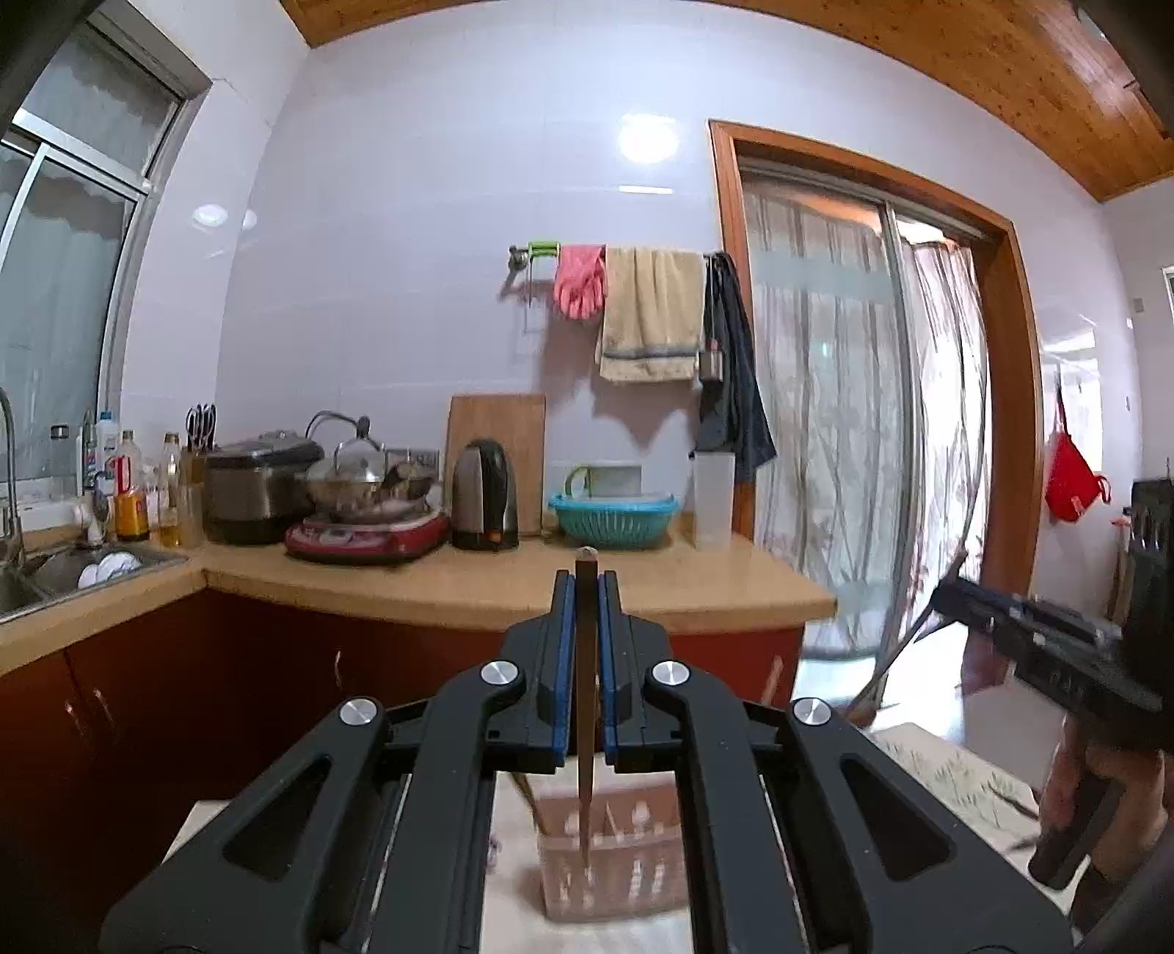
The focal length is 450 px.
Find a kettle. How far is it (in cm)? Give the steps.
Position in the image: (483, 475)
Edges: (451, 496), (515, 493)
Apparent size = sqrt((515 - 451)^2 + (496 - 493)^2) = 64 px
Physical size ≈ 13.8 cm
Distance from the camera = focal length * physical size / apparent size = 450 * 13.8 / 64 = 97.0 cm
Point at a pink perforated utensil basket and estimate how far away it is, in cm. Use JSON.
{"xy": [650, 849], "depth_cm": 24.4}
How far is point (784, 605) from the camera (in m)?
0.608
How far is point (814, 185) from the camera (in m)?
1.277
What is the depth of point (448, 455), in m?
1.136
